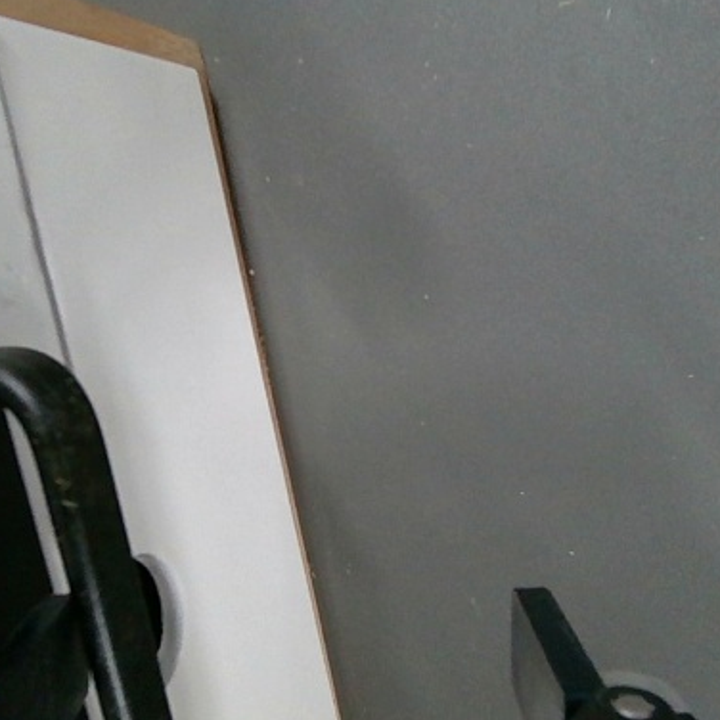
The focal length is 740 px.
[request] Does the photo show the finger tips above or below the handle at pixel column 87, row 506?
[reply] Below.
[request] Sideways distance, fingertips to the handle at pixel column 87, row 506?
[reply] Left 3.6 cm.
